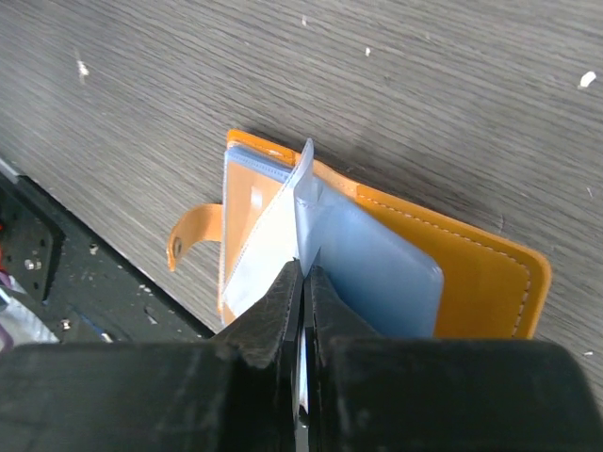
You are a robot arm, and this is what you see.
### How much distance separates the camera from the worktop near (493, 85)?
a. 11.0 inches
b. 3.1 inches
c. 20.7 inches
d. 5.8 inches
d

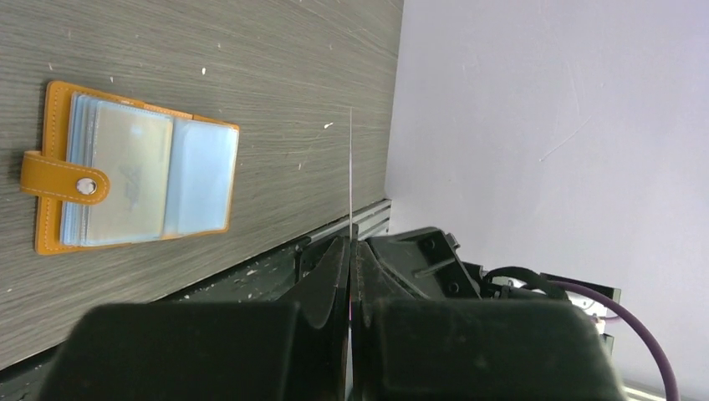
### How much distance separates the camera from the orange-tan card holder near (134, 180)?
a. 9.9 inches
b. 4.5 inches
a

